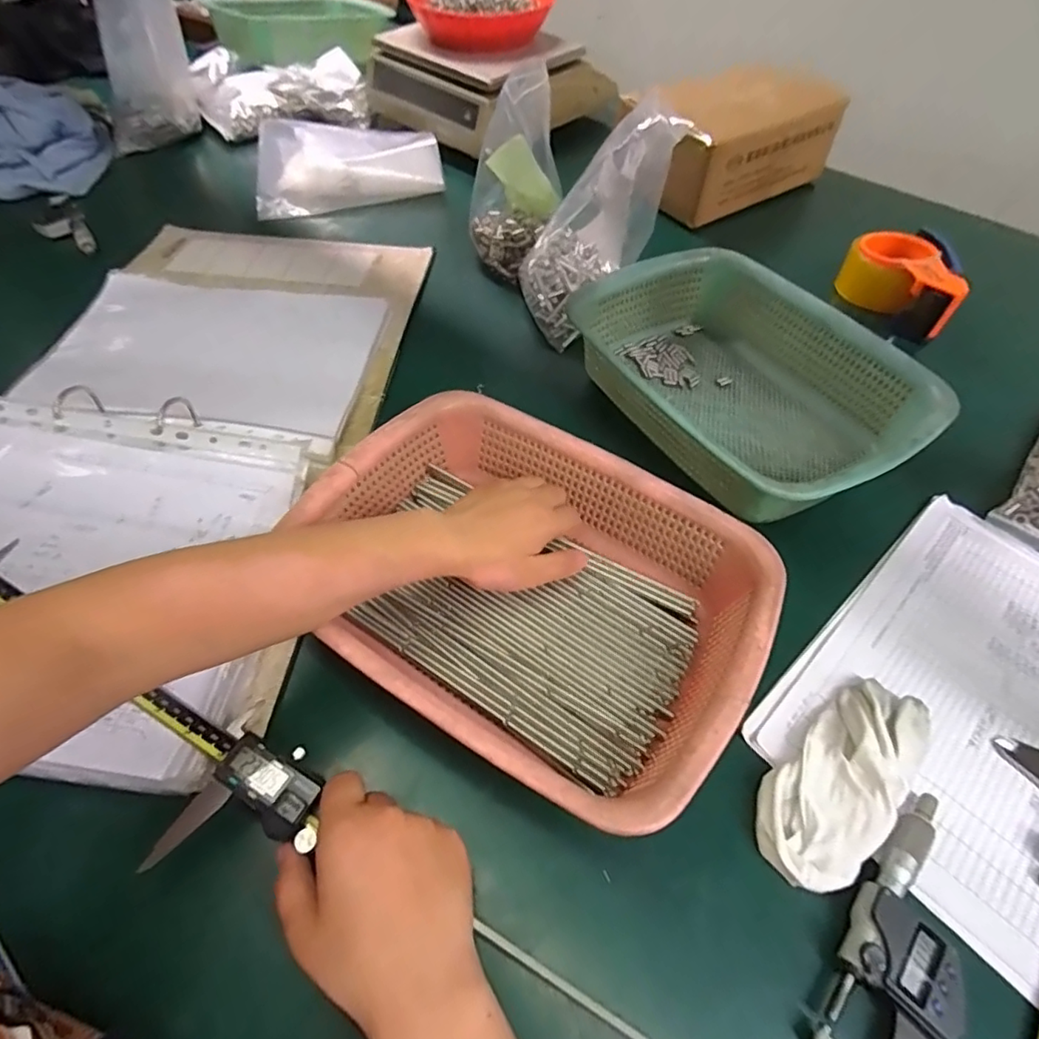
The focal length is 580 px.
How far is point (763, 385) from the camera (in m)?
0.489
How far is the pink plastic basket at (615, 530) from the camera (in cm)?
39.5
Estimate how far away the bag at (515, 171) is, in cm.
65.8
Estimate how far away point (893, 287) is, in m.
0.625
